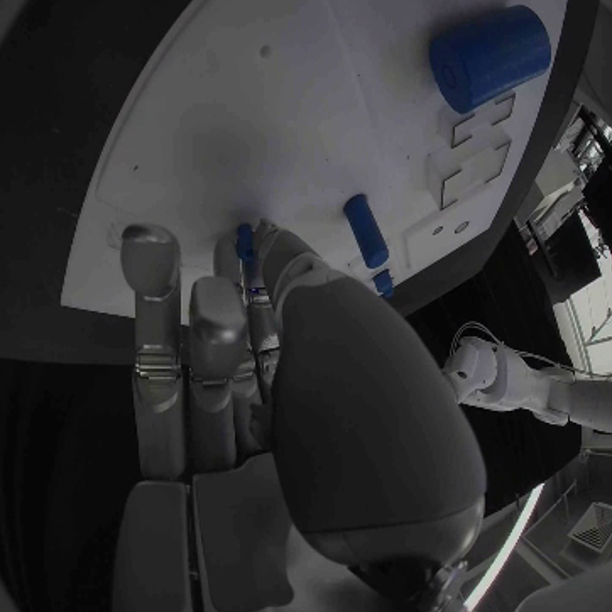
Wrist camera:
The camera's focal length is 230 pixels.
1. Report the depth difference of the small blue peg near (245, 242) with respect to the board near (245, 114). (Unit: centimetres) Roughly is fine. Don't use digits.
Four centimetres.
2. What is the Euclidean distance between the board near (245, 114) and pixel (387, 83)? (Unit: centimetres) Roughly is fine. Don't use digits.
Seven centimetres.
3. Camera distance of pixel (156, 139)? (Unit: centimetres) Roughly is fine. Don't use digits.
Six centimetres.
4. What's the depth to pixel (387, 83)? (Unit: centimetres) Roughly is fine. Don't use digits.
Nine centimetres.
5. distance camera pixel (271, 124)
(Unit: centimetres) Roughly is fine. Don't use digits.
Eight centimetres.
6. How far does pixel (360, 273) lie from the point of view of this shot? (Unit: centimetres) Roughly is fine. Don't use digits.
Twenty-six centimetres.
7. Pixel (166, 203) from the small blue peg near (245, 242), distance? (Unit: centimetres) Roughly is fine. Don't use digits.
Four centimetres.
